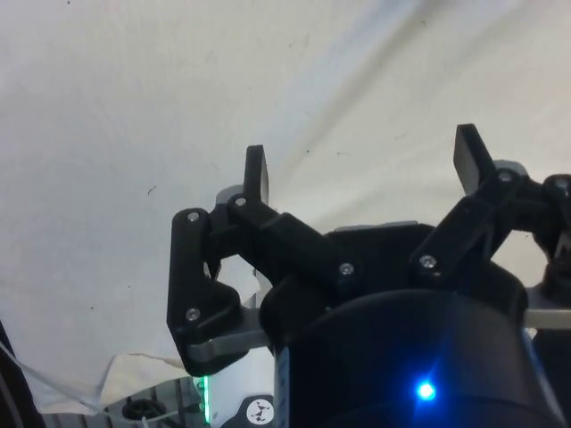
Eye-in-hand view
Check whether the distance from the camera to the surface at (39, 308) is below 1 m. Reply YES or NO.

YES

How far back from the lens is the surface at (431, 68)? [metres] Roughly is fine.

0.58

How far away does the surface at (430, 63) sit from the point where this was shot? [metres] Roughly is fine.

0.58

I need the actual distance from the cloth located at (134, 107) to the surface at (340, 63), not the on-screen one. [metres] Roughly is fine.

0.22

